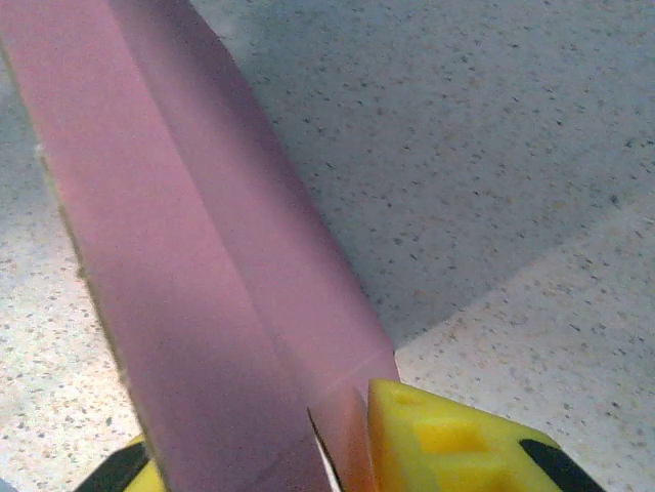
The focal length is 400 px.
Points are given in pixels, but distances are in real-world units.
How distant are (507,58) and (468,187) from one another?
79 mm

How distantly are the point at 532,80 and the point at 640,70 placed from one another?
52mm

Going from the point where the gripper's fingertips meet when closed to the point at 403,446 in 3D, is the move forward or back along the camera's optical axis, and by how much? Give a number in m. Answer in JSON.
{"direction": "back", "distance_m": 0.032}

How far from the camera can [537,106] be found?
0.218 meters

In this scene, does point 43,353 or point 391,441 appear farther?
point 43,353

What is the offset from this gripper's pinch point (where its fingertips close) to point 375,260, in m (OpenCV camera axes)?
(0.024, -0.029, 0.129)

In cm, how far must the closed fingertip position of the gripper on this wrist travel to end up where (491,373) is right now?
13.6

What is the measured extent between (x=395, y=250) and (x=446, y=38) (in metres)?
0.131

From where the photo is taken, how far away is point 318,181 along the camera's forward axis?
0.236 metres

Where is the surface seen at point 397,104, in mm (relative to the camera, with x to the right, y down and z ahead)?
(40, -86, 235)

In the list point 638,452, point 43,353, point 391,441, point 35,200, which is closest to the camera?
point 391,441

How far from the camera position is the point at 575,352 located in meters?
0.194

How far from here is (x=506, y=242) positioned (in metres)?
0.209

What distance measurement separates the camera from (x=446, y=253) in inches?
8.44

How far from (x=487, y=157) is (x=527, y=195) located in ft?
0.096

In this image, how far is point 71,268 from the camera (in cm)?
26.2

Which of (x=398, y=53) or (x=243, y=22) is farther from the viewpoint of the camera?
(x=243, y=22)

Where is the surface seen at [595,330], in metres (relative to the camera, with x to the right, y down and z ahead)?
(0.130, 0.039, 0.194)

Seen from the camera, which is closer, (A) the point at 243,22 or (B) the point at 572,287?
(B) the point at 572,287

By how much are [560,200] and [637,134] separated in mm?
51

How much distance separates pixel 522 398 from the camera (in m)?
0.195

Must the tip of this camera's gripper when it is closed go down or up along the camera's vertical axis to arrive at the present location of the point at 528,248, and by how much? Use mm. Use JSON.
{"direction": "up", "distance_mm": 35}

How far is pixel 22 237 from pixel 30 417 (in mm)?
120

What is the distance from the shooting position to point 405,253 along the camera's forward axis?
21.9 centimetres

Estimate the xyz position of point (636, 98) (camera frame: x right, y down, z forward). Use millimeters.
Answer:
(161, -79, 208)

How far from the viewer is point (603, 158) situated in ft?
0.677

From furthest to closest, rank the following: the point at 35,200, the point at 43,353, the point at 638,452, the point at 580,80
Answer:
the point at 35,200 → the point at 43,353 → the point at 580,80 → the point at 638,452
